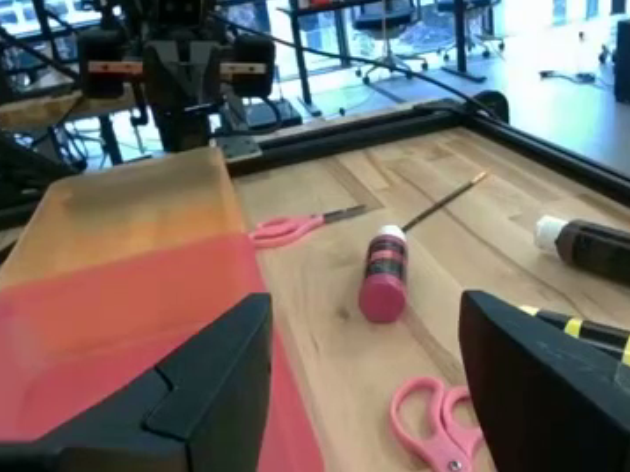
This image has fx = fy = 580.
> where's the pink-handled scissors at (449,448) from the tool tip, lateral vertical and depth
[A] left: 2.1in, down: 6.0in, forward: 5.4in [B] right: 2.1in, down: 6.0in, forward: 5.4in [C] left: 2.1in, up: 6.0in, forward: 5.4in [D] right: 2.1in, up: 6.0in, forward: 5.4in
B
